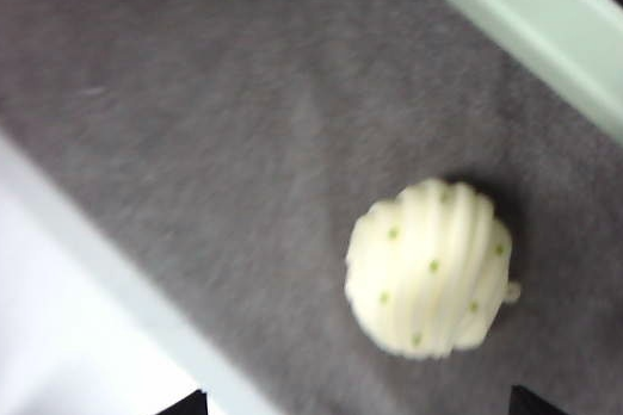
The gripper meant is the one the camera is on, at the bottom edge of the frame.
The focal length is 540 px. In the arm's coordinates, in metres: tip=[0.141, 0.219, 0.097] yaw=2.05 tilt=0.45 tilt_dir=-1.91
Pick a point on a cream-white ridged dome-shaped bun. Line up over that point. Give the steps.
Cream-white ridged dome-shaped bun: pixel (429, 249)
Where the gripper would land: (414, 359)
Offset right in the picture ≈ 0.005 m
Offset up in the picture ≈ 0.037 m
Picture right, in the arm's axes = (cos(yaw), sin(yaw)) = (cos(2.05), sin(2.05)) = (-0.461, 0.887)
Picture up, in the arm's axes = (-sin(yaw), cos(yaw)) = (-0.887, -0.461)
Move = offset right × picture right + offset up × picture up = 0.005 × (-0.461, 0.887) + 0.037 × (-0.887, -0.461) = (-0.035, -0.013) m
Target = tip + move = (0.141, 0.219) + (-0.035, -0.013) = (0.106, 0.206) m
Distance to move = √((-0.035)² + (-0.013)²) = 0.037 m
Already lined up (within 0.02 m)? 0.037 ≥ 0.02, so no
